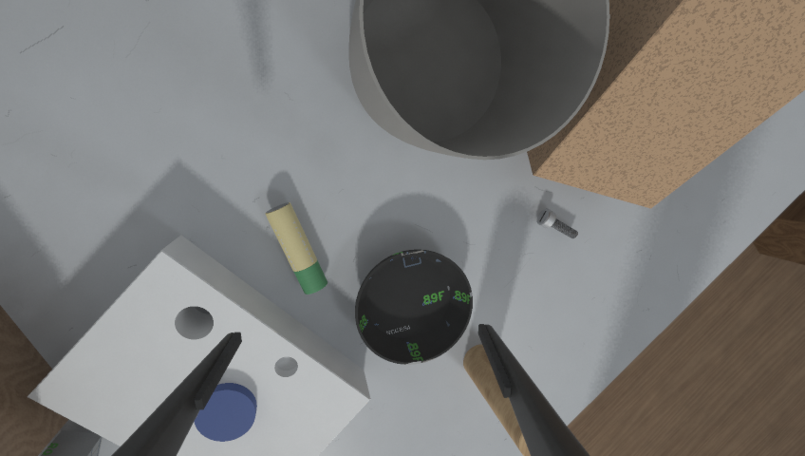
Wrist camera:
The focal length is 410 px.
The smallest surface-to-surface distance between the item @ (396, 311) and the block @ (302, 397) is 1.9 cm.
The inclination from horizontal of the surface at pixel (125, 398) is 0 deg.
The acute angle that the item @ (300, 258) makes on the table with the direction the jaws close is 69 deg.
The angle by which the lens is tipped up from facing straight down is 18 deg.
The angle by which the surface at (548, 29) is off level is 87 deg.
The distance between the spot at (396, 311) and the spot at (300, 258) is 6.7 cm.
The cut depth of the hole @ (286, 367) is 0.6 cm.
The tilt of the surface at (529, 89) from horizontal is 87 deg.
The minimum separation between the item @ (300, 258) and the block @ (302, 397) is 1.8 cm.
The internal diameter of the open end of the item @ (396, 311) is 6.6 cm.
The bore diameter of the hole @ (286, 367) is 1.2 cm.
